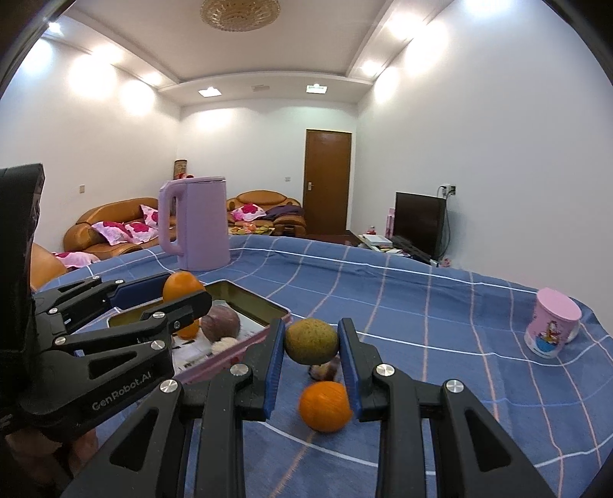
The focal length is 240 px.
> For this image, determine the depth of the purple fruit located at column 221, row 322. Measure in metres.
Approximately 0.249 m.
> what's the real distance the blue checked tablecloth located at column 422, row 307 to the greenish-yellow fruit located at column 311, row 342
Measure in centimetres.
About 33.6 cm, straight-line.
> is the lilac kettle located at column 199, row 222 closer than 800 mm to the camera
yes
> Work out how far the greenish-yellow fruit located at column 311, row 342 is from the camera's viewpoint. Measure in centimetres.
Looks like 10.5 cm.
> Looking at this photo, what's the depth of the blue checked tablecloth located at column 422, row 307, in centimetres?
Roughly 37.4 cm.
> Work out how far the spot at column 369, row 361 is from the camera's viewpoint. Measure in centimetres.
Somewhere near 8.3 cm.
